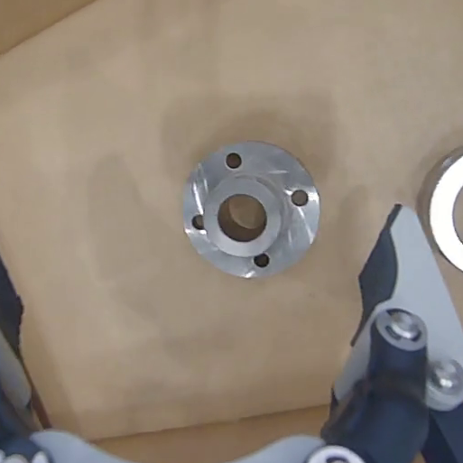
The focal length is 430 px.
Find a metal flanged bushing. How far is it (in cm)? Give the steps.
Pixel: (248, 200)
Edge pixels: (183, 209), (319, 209)
Size in the image = 319 - 183 = 136 px
True size ≈ 5.4 cm
Distance = focal length · true size / size in the image = 430 · 5.4 / 136 = 17.1 cm
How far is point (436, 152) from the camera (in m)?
0.156
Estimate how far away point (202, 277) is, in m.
0.194
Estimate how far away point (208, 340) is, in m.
0.197
